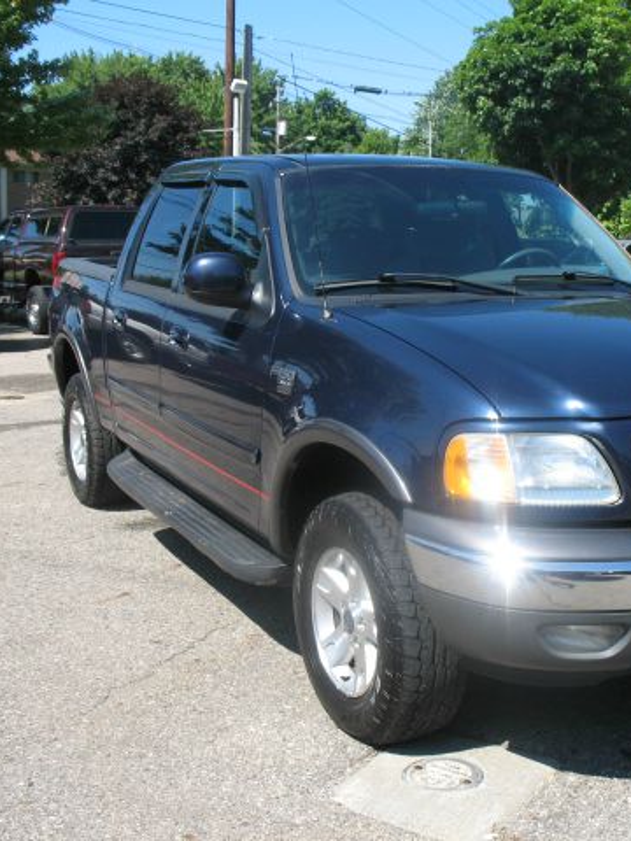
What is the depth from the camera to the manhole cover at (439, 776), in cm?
348.8
